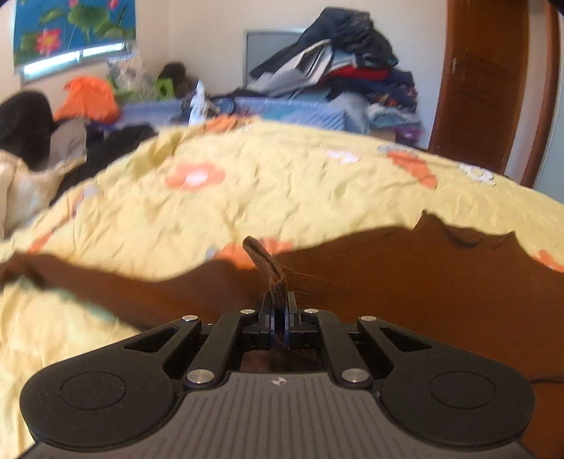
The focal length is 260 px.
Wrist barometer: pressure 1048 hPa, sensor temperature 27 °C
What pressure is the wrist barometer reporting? 1048 hPa
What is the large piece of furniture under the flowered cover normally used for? Sleeping
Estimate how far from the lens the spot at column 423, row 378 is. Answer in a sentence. It's about 5.3cm away.
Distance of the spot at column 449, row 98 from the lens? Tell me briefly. Maybe 171.2cm.
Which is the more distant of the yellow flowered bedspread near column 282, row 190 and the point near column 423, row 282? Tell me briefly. the yellow flowered bedspread
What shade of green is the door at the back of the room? The door isn't green; it is brown.
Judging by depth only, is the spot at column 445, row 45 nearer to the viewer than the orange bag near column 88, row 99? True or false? false
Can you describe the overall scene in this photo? A black two-fingered gripper is holding up a pinch of a brown garment that is spread out on a bed. The bed has a pale yellow cover with orange flowers, and piles of clothes and other items sit around its far side. A wooden door is in the background on the right.
